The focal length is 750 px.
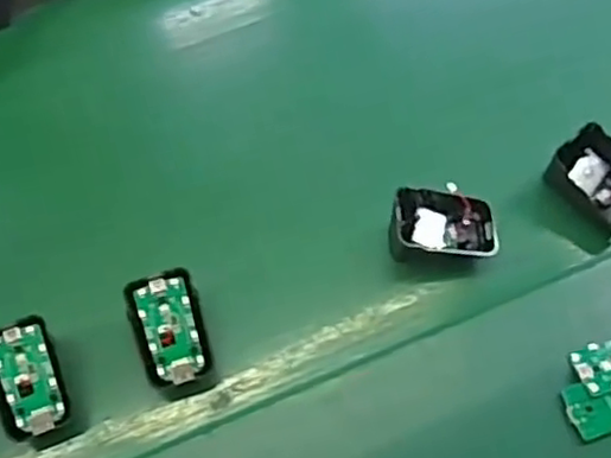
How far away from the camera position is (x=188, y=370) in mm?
458

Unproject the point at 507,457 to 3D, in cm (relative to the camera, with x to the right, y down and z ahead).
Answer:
(11.9, 13.4, 44.7)

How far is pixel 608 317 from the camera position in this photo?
0.490 metres

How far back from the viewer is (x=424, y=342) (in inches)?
18.77

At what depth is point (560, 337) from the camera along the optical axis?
48.1cm

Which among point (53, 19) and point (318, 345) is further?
point (53, 19)

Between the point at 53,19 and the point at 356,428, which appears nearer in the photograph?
the point at 356,428

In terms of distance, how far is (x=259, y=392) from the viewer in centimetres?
47.2

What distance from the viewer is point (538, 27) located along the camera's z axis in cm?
84.6

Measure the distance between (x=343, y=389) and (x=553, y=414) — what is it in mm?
127

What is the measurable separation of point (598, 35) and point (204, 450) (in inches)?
25.41

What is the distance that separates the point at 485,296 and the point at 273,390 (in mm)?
150

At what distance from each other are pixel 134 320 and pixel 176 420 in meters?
0.067

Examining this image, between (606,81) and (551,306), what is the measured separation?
44.5cm

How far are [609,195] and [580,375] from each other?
0.129 m

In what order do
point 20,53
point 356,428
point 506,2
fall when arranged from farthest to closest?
point 506,2 → point 20,53 → point 356,428

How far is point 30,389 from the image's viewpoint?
0.453 metres

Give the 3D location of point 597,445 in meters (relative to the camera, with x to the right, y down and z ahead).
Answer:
(0.172, 0.128, 0.450)

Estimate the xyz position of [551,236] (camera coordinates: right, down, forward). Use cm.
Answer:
(16.5, 0.5, 51.3)

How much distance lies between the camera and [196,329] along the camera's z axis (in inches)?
18.32

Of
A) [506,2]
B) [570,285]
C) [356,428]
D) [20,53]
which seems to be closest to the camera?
[356,428]

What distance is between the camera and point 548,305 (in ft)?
1.611
